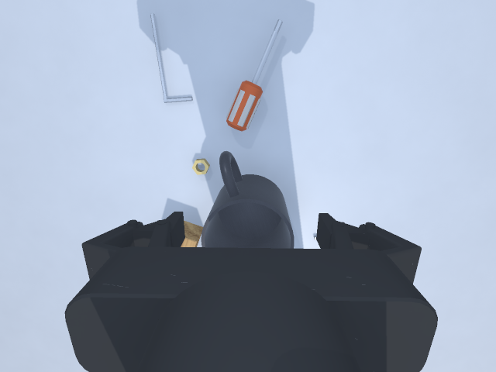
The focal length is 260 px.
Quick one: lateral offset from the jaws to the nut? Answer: left by 6cm
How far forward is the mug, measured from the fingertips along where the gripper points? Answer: 14cm
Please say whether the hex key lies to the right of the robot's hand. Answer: nope
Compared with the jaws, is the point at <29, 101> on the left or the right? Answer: left
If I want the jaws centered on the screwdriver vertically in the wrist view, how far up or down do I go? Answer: up by 8cm
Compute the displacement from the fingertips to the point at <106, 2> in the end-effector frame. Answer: left by 14cm, up by 16cm and forward by 15cm
